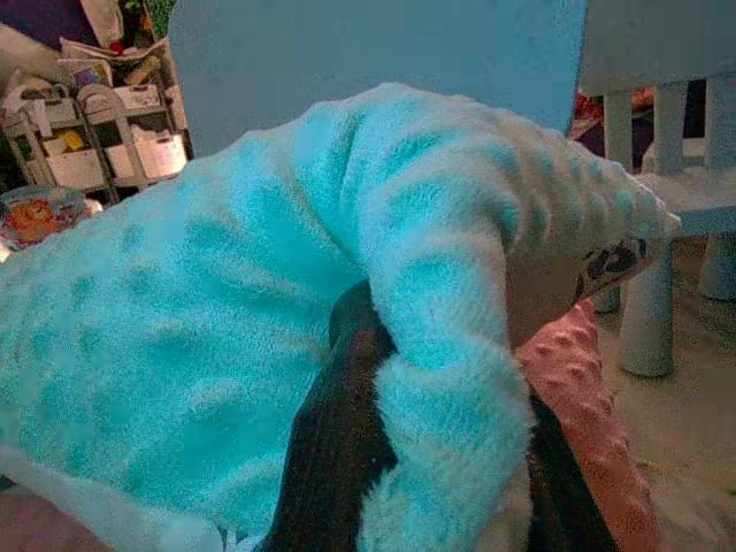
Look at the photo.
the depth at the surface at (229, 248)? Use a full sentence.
From the viewpoint of this photo, the surface at (229, 248) is 0.105 metres away.
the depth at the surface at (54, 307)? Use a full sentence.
From the viewpoint of this photo, the surface at (54, 307) is 0.128 metres away.
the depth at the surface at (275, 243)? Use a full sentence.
From the viewpoint of this photo, the surface at (275, 243) is 0.103 metres away.
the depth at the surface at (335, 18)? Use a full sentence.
From the viewpoint of this photo, the surface at (335, 18) is 0.371 metres away.
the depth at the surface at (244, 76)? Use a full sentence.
From the viewpoint of this photo, the surface at (244, 76) is 0.416 metres away.
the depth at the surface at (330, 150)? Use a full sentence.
From the viewpoint of this photo, the surface at (330, 150) is 0.099 metres away.
